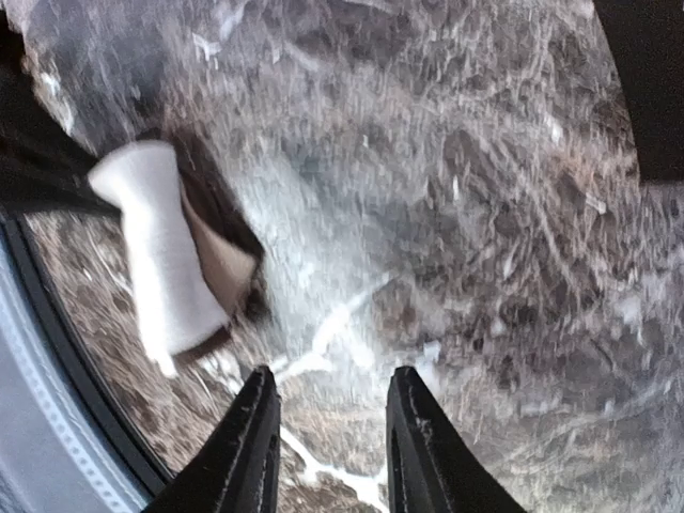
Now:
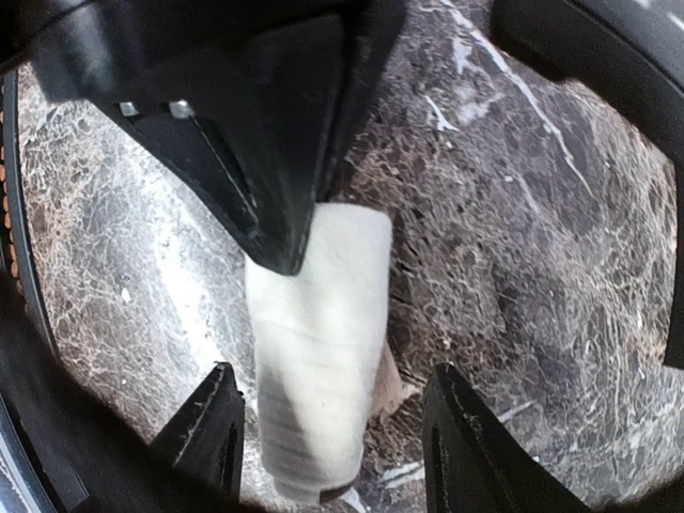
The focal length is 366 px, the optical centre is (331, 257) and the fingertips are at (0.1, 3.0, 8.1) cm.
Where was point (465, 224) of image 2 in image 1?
[245, 124]
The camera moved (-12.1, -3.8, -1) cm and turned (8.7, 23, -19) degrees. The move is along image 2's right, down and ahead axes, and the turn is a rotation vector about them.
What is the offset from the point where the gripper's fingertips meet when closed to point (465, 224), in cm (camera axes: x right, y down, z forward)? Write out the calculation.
In image 1: (245, 124)
Lens distortion: small
Corrected for the turn = (245, 124) rotated by (-8.7, -23, 19) degrees = (125, 119)
Disparity in x = 125 − 465 = -340 px
Pixels from centre = 125 − 331 = -206 px
Depth = (focal length × move right − pixels from centre × move ahead) / disparity = (366 × (-12.1) − (-206) × (-1)) / (-340) = (-4428.6 − 206) / (-340) = -4634.6 / (-340) = 13.6 cm
Right of the camera ≈ 5.2 cm
Down from the camera ≈ -1.3 cm
From the fingertips = (right, down, depth) − fingertips = (5.2, -1.3, 13.6) − (0.1, 3.0, 8.1) = (5.1, -4.3, 5.5) cm
Between the fingers? no
